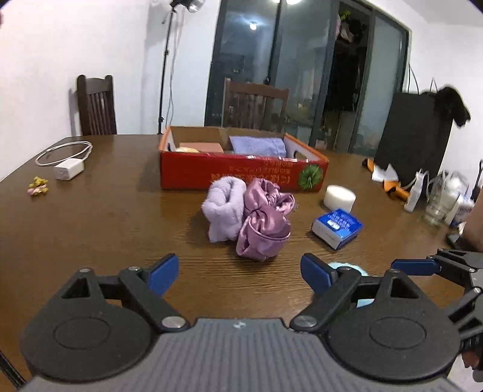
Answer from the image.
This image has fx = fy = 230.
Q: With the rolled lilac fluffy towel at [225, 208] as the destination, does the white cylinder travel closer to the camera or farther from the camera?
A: closer
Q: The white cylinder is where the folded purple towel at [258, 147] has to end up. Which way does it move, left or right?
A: right
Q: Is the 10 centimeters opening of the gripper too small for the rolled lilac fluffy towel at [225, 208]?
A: no
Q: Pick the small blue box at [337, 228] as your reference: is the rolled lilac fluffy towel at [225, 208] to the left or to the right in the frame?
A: left
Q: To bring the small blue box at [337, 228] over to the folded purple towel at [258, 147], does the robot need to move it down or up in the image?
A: up
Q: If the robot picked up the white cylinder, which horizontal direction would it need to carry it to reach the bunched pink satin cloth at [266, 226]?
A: left
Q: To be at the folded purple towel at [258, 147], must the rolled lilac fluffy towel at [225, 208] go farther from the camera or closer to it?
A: farther
